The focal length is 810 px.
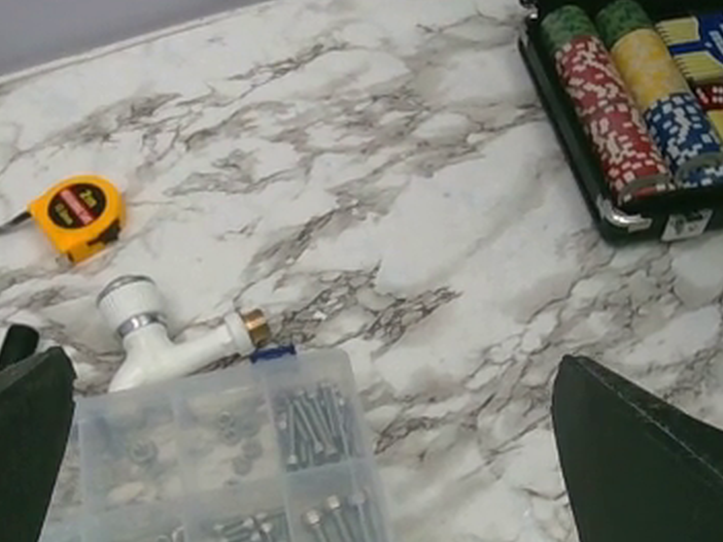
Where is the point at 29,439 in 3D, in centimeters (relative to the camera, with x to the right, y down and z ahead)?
(-5.4, 2.8, 13.0)

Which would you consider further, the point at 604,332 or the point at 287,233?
the point at 287,233

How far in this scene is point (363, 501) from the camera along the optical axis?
0.424 metres

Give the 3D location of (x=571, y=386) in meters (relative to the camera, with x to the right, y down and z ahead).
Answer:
(0.036, 0.020, 0.140)

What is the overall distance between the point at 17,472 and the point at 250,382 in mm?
319

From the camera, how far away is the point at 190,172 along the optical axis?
0.586 m

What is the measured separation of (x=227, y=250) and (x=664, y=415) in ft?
1.497

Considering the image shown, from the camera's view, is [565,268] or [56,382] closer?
[56,382]

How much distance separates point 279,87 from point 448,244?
196 mm

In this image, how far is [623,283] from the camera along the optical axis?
52.6 cm

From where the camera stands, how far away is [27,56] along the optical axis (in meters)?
0.644

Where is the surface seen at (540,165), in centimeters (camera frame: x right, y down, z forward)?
(12.9, -7.5, 58.3)

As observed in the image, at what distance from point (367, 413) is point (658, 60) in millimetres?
327

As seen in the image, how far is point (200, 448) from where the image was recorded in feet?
1.490

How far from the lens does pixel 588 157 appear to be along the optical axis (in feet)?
1.799

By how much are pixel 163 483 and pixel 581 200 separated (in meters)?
0.334

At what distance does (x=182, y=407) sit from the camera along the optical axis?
439mm

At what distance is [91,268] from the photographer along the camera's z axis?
21.22 inches

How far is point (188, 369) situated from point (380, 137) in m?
0.232

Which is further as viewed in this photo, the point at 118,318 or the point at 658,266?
the point at 658,266

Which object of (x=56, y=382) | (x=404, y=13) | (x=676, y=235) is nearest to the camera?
(x=56, y=382)

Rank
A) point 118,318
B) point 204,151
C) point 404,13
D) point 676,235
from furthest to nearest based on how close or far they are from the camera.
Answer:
1. point 404,13
2. point 204,151
3. point 676,235
4. point 118,318

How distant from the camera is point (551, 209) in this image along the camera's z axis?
1.840 ft
